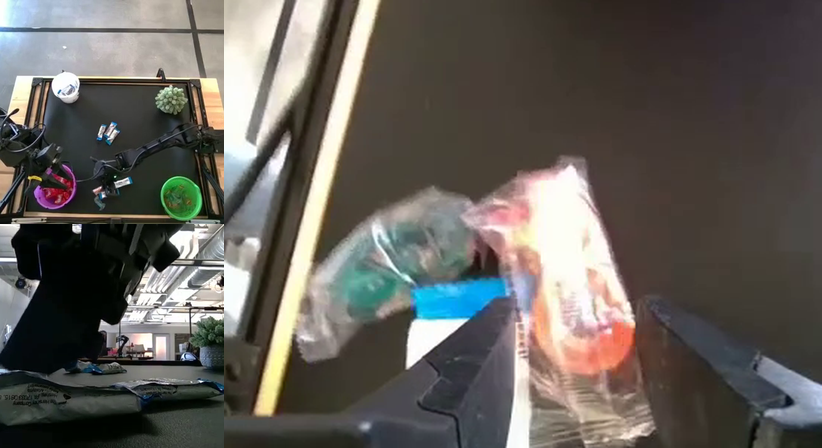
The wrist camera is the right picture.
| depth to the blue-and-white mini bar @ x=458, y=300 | 12.8 centimetres. |
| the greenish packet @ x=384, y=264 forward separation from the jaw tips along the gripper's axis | 3.1 centimetres. |
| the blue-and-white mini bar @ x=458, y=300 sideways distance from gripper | Left by 3.2 centimetres. |
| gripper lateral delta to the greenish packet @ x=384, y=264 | Left by 5.5 centimetres. |
